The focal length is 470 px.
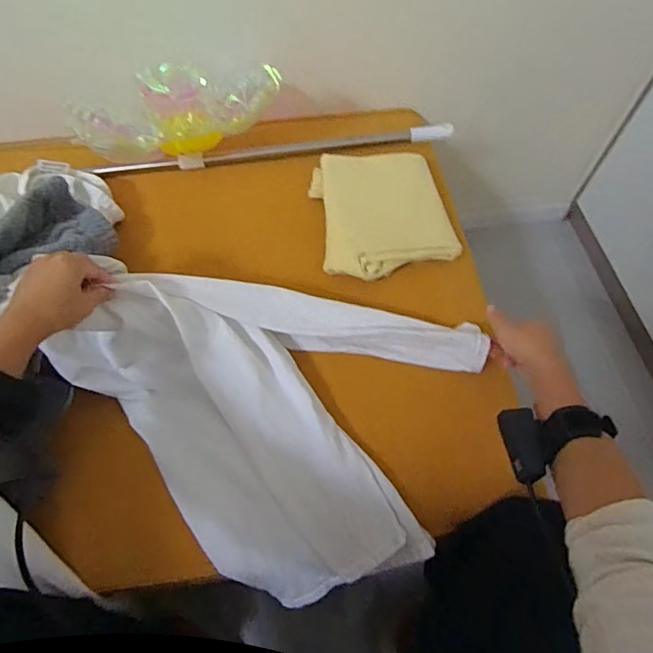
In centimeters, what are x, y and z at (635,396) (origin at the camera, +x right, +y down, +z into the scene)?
(71.0, 16.0, 108.4)

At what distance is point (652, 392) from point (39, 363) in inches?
45.90

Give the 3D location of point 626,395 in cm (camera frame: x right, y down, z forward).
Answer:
(70.3, 16.1, 110.3)

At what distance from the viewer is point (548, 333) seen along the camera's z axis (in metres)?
0.534

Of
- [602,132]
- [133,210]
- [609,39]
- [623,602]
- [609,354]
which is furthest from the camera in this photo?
[609,354]

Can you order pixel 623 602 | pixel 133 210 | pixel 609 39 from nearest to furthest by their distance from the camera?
pixel 623 602 < pixel 133 210 < pixel 609 39

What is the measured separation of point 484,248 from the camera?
50.61 inches

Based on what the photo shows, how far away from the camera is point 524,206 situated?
119.7 cm

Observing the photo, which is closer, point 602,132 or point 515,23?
point 515,23

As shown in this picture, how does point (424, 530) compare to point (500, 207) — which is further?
point (500, 207)

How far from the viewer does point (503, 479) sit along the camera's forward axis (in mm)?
552

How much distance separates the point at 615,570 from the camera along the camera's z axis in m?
0.343

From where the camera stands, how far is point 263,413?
563 millimetres

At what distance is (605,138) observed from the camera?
1026 millimetres

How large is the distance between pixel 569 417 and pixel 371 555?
0.263m

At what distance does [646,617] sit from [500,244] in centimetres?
106.7

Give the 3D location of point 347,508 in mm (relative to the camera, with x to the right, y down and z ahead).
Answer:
(24, 207, 536)

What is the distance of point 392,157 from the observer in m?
0.770

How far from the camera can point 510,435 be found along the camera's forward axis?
1.584ft

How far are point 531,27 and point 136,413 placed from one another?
0.960 m

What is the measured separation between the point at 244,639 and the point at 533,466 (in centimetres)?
61.1

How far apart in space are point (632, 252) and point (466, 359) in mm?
698

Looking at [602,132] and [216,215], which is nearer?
[216,215]
